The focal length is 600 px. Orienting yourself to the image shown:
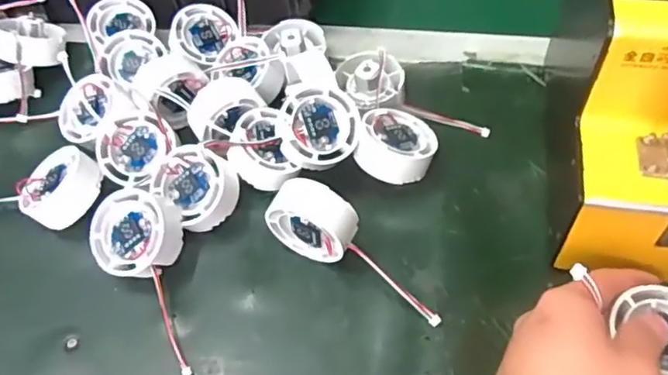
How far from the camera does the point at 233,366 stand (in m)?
0.349

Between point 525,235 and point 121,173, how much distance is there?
27.6 cm

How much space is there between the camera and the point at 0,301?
387 mm

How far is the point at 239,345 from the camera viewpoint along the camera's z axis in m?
0.357

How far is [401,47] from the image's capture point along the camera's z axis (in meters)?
0.497

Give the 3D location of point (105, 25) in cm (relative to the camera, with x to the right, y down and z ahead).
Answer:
(-19.1, -13.5, 49.9)

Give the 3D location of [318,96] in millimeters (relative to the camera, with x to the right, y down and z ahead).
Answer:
(-11, -61, 400)

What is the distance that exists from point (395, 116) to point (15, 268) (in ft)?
0.914

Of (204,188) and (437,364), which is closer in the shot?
(437,364)

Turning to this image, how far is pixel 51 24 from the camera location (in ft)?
1.679

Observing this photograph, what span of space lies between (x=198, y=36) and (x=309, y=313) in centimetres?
25.0

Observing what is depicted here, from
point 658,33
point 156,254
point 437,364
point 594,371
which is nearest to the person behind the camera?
point 594,371

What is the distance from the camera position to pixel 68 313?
14.89 inches

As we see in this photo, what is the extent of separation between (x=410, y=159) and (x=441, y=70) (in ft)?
0.375

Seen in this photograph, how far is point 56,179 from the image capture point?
0.401 meters

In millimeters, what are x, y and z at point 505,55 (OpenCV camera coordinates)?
(141, -109, 490)

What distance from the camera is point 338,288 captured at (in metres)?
0.372

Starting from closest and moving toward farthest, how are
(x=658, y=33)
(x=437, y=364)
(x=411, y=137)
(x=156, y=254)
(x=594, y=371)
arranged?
(x=594, y=371)
(x=658, y=33)
(x=437, y=364)
(x=156, y=254)
(x=411, y=137)

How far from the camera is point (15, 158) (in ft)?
1.596

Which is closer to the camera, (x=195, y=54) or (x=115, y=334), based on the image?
(x=115, y=334)

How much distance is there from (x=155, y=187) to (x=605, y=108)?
28.0cm

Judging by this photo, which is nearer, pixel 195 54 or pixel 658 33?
pixel 658 33

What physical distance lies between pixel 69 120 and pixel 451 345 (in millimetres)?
320
